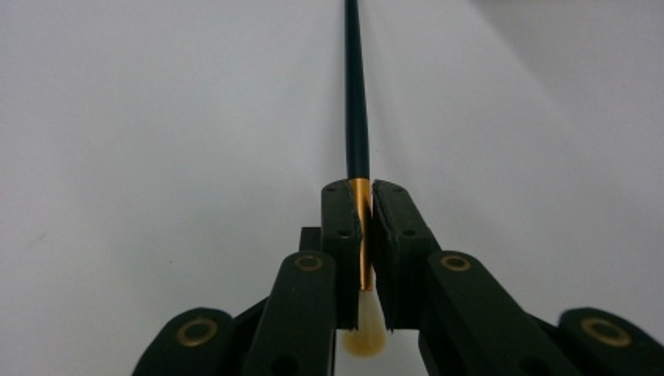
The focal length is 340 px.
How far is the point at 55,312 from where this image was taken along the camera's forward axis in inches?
5.09

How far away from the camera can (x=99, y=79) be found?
149 millimetres

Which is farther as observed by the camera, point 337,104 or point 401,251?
point 337,104

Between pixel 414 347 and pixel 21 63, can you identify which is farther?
pixel 21 63

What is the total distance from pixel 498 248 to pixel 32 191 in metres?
0.191

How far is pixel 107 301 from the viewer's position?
0.130 m

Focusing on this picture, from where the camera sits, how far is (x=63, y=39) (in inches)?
6.03

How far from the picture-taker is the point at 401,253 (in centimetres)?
6.9

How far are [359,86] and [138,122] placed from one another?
0.096 m

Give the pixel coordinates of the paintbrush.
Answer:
[357, 102]

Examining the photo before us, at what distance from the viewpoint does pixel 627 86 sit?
5.92 inches

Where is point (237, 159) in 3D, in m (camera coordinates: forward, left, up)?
(0.142, 0.039, 0.012)

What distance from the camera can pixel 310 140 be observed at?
0.474 ft

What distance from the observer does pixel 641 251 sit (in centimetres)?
13.6

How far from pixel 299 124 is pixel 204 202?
0.051 meters

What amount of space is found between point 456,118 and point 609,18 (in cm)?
9.1

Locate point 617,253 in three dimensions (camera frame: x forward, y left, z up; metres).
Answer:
(0.136, -0.115, -0.026)
